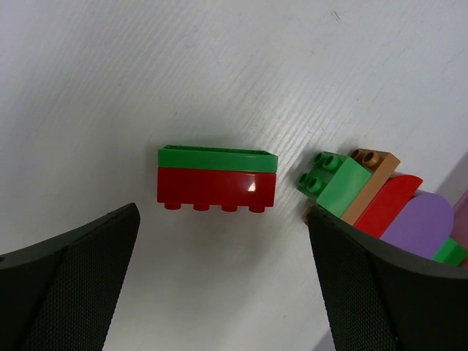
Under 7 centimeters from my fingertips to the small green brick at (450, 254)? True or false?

False

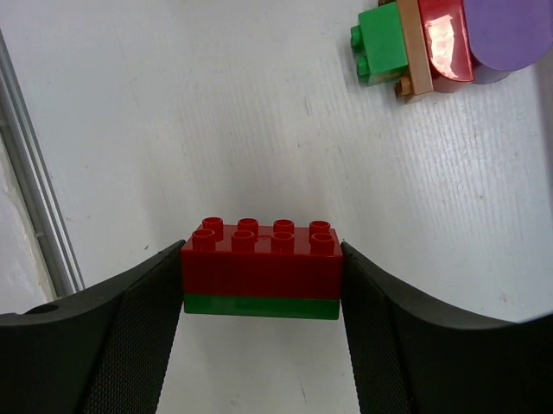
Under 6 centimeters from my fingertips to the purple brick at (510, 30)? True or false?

False

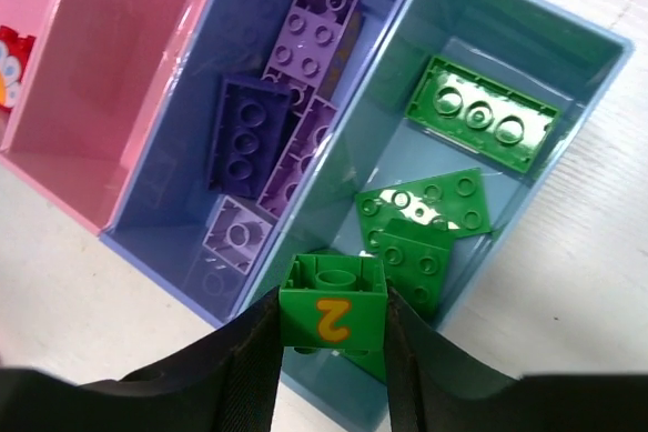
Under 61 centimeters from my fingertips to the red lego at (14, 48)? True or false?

True

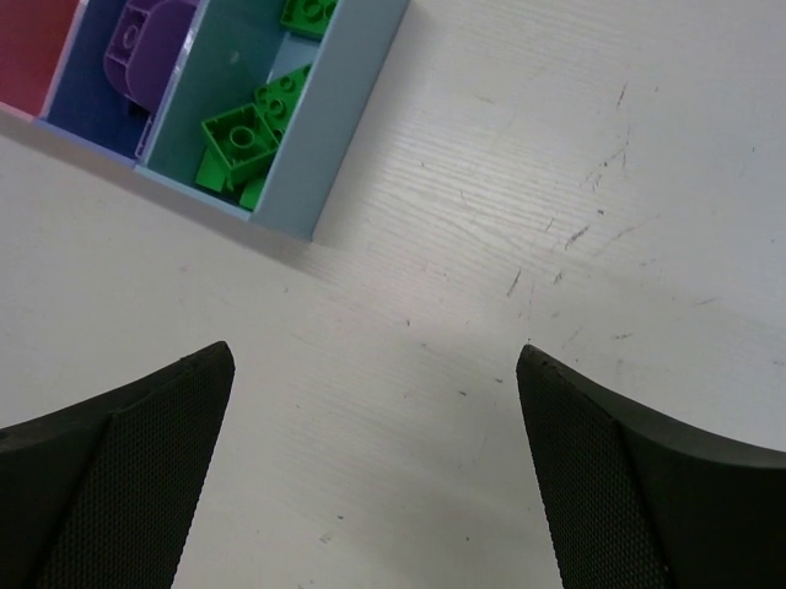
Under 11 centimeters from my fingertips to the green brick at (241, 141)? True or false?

False

